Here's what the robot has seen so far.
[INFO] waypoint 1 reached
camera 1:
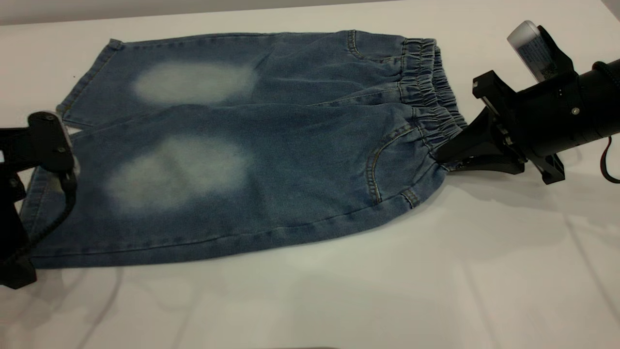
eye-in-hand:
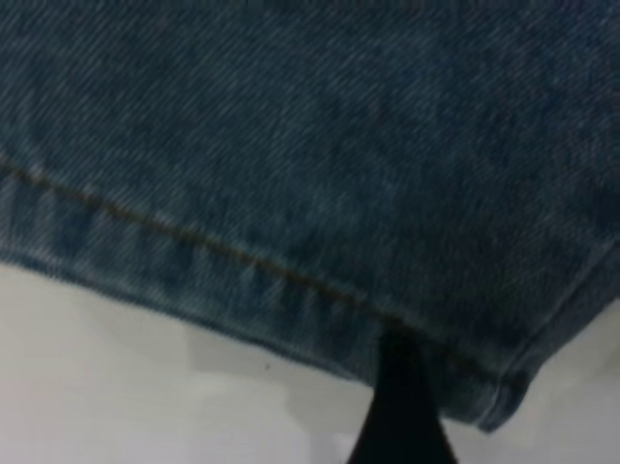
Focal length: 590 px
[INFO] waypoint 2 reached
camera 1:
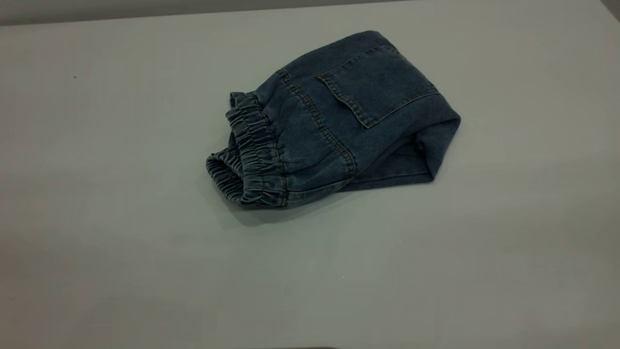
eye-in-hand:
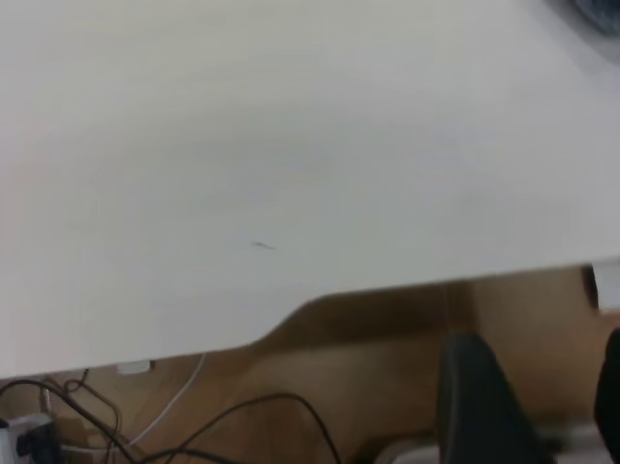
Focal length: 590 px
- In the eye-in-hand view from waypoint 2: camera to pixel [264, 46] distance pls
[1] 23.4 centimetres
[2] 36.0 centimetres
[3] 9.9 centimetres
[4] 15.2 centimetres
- [2]
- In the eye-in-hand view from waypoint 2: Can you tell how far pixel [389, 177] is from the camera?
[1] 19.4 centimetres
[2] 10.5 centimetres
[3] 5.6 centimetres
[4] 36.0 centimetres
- [4]
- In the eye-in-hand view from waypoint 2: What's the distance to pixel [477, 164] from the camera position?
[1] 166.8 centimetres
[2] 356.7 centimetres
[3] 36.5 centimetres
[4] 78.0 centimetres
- [3]
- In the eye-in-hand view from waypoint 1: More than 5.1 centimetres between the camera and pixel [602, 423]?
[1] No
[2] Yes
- [2]
